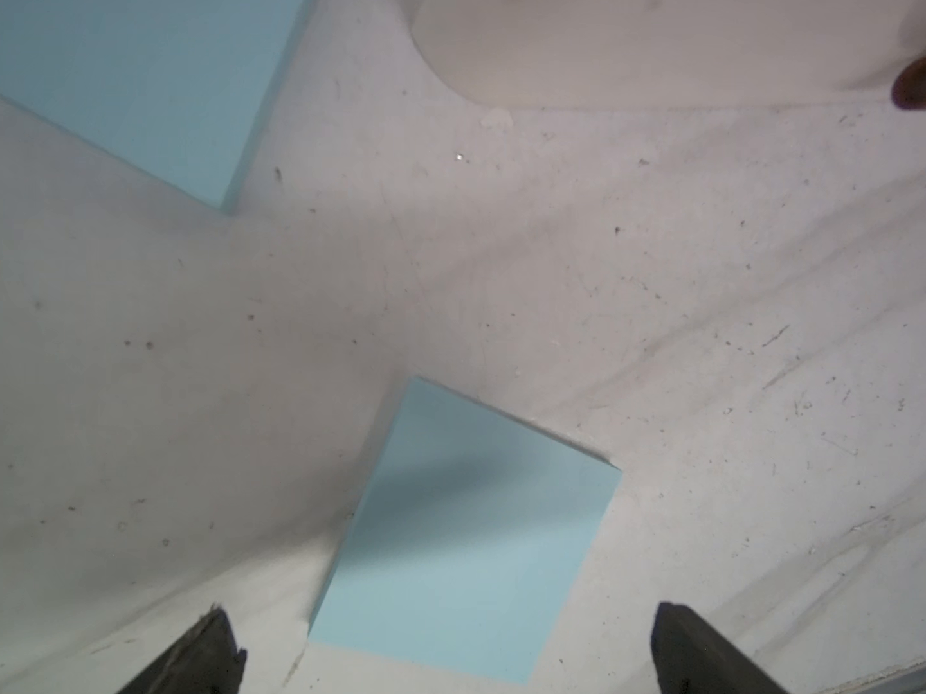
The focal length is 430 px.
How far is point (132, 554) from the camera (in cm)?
10.8
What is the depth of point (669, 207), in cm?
12.9
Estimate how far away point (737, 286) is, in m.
0.143
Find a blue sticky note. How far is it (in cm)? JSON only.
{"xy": [481, 511], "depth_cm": 13.4}
